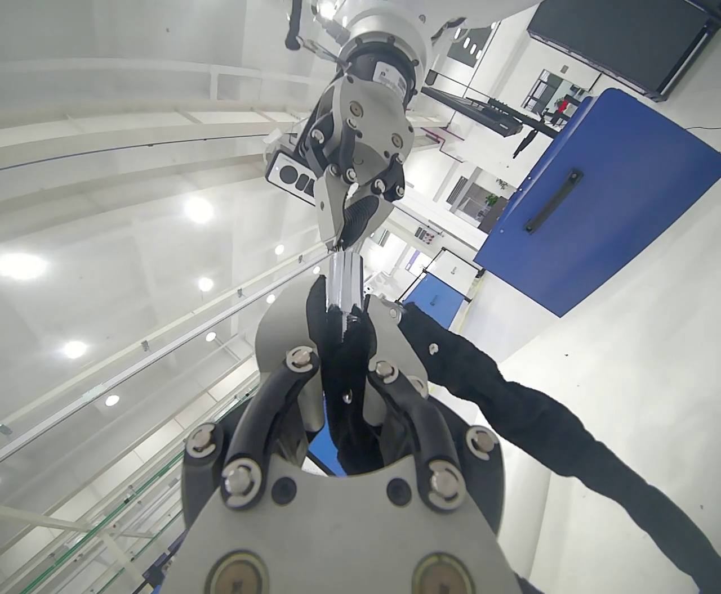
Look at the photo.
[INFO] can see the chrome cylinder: yes
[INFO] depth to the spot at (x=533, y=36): 2.7 meters
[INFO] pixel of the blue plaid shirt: not visible
